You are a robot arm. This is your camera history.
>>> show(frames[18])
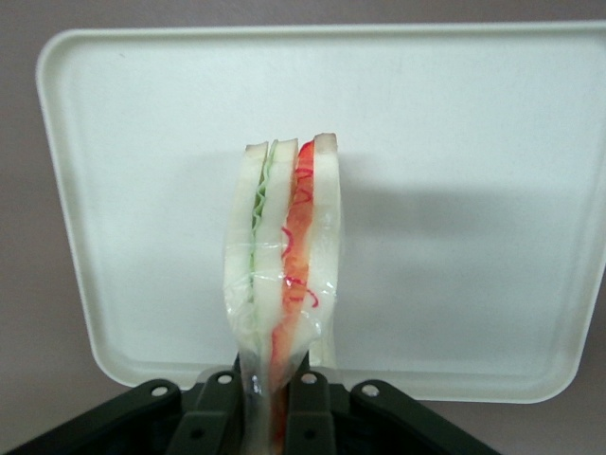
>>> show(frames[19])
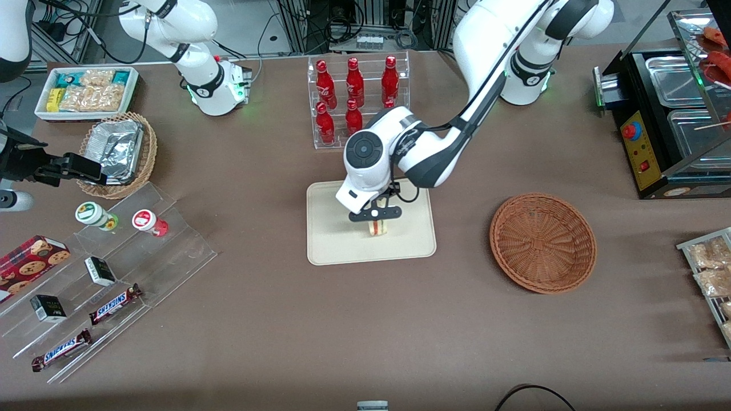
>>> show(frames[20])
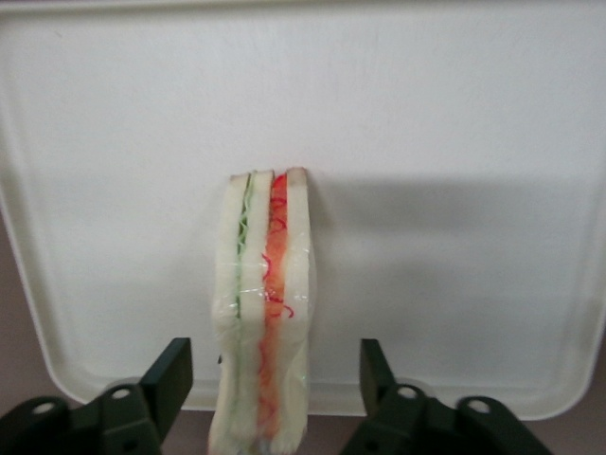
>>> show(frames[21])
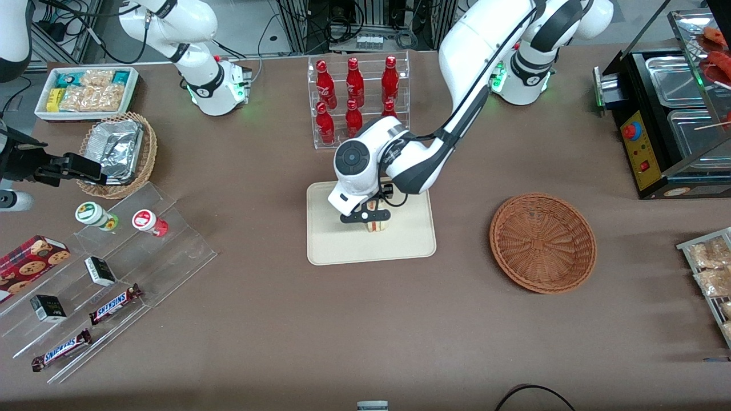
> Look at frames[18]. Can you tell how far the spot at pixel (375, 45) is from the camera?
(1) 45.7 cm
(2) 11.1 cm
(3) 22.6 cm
(3)
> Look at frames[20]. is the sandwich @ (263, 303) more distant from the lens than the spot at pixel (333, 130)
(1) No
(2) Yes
(1)
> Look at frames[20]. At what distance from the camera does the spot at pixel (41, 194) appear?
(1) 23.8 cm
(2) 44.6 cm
(1)
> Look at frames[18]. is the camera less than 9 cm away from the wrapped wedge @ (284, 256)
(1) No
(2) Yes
(1)
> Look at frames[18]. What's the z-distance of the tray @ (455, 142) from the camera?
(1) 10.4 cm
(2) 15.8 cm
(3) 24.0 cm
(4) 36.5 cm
(3)
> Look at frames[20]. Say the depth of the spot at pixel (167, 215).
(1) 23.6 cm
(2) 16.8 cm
(1)
